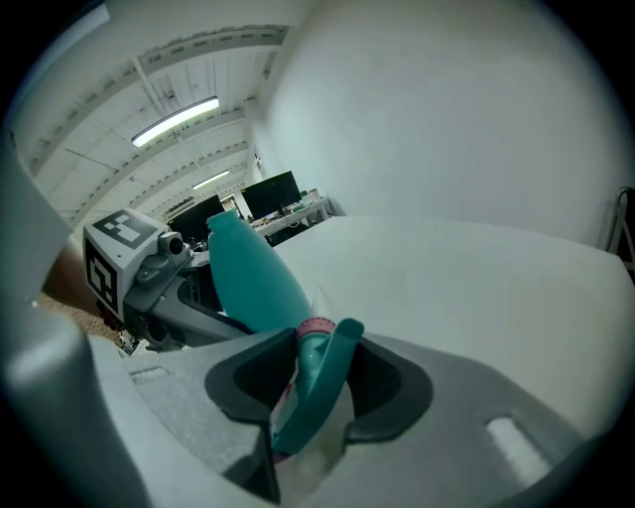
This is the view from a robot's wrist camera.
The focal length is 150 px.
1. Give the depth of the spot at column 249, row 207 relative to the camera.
about 1.36 m
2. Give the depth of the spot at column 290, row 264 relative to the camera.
about 0.35 m
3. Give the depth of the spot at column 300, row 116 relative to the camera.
about 1.22 m
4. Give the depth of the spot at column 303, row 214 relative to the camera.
about 1.46 m
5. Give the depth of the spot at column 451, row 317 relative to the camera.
about 0.11 m
